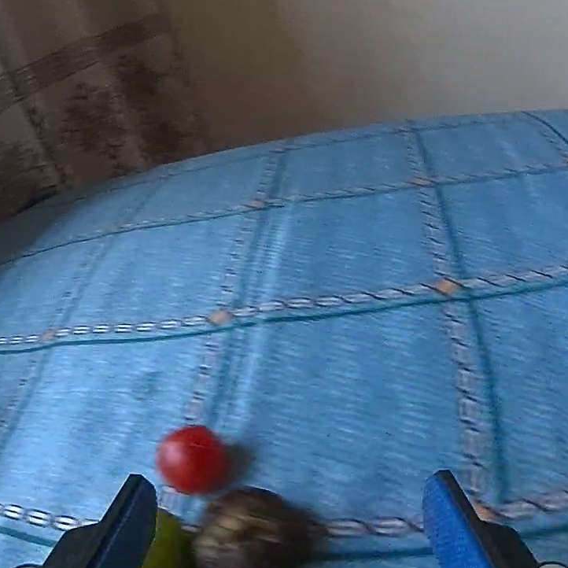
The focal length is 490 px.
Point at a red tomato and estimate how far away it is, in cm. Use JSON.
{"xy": [193, 458], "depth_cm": 18.7}
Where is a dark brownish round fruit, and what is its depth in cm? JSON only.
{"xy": [252, 546], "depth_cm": 15.3}
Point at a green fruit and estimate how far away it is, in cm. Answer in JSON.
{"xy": [169, 556], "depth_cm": 15.6}
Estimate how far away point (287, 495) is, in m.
0.187
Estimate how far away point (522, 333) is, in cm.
21.2
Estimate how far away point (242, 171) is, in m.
0.428
